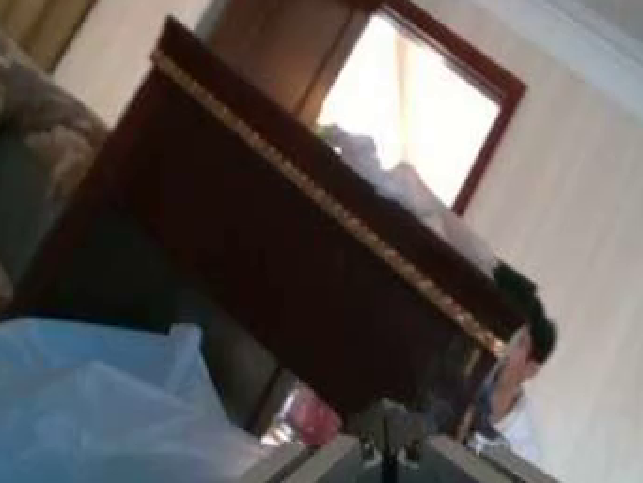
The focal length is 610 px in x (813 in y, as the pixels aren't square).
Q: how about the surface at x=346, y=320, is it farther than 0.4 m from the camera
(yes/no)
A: Yes.
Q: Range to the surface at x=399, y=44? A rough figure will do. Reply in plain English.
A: The depth is 3.2 m.
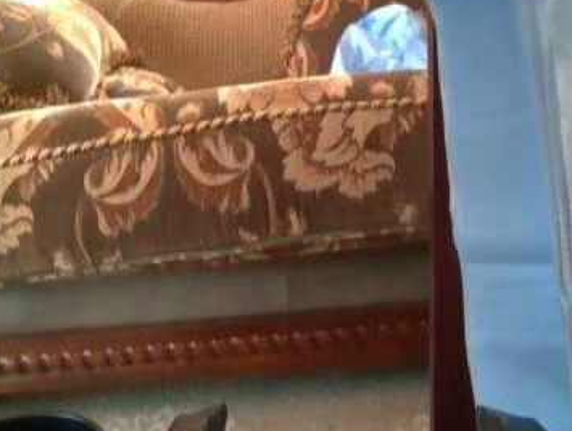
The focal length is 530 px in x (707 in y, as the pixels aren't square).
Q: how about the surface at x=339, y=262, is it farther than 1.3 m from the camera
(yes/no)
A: No.
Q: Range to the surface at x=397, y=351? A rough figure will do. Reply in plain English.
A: The depth is 1.0 m.
